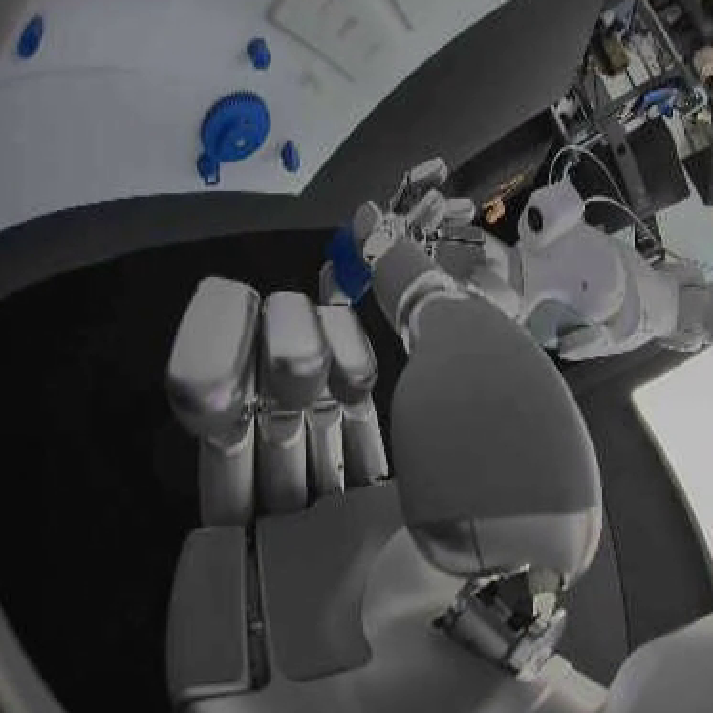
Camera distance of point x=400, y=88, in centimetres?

Approx. 22.6 centimetres.

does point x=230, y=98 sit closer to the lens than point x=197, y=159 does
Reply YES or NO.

YES.

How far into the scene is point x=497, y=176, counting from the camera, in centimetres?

Approx. 113.8 centimetres.

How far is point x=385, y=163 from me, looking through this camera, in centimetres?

Approx. 38.2 centimetres.

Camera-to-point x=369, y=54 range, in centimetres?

Approx. 16.2 centimetres.

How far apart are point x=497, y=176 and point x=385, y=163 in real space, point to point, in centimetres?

Approx. 117.6 centimetres.

